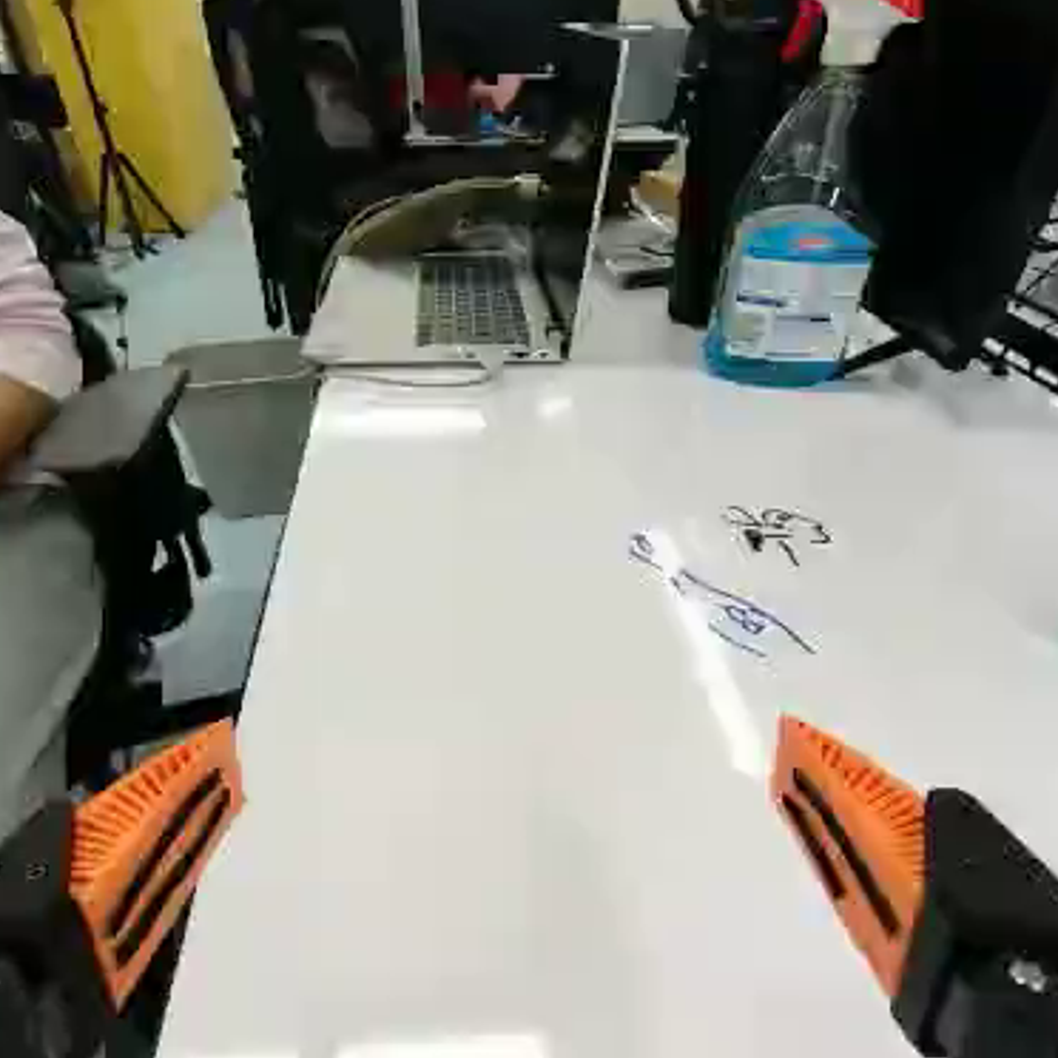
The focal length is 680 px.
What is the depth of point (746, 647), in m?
0.33
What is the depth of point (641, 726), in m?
0.28
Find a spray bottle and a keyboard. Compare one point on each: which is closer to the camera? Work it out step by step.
Spray bottle: pixel (806, 237), depth: about 49.0 cm
Keyboard: pixel (470, 305), depth: about 65.3 cm
Compare the depths: 49.0 < 65.3
Answer: spray bottle
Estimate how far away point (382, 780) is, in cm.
26.1
